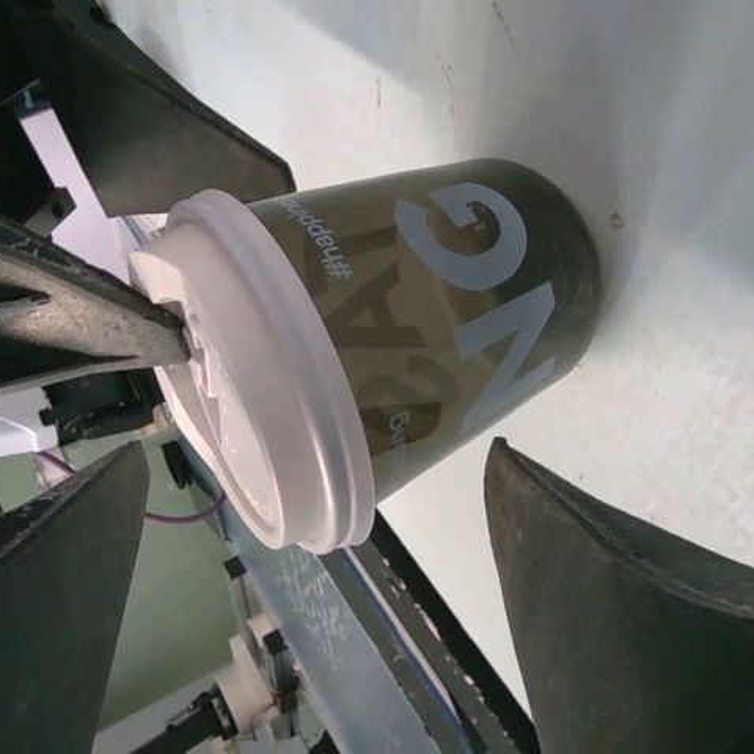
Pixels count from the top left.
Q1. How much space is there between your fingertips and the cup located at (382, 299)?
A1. roughly 3.8 cm

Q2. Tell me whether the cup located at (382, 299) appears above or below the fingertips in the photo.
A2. In the photo, the cup located at (382, 299) is above the fingertips.

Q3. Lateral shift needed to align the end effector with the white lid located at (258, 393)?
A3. Approximately 1.0 cm left.

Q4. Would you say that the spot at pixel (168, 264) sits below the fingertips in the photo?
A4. No.

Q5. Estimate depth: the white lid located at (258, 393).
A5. Roughly 12.4 cm from the viewpoint.

